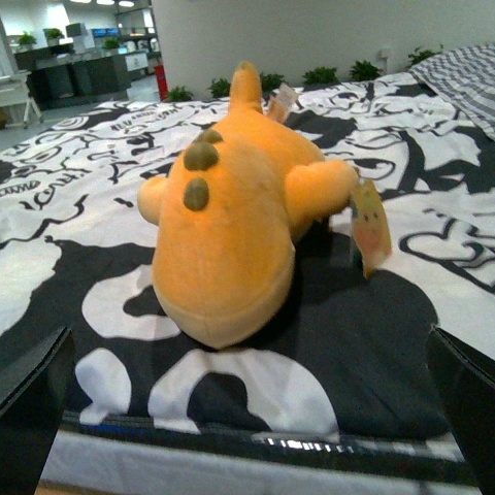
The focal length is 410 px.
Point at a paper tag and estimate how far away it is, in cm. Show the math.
Position in the image: (370, 221)
Opposite edges: (360, 180), (376, 268)
Span in pixels = √((376 − 360)² + (268 − 180)²) = 89 px
Physical span ≈ 7.2 cm
Distance from the camera = focal length × physical span ÷ span in pixels = 410 × 7.2 ÷ 89 = 33.2 cm
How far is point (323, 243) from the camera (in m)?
0.380
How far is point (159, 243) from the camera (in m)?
0.267
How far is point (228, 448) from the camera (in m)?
0.245
